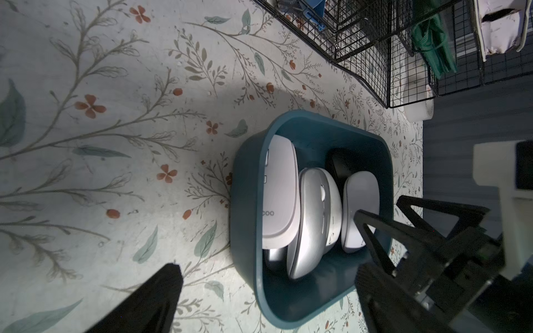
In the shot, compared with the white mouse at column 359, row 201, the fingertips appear lower.
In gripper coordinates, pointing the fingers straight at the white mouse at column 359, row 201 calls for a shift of 12 cm to the right and 6 cm down.
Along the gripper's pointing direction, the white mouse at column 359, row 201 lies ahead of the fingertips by 13 cm.
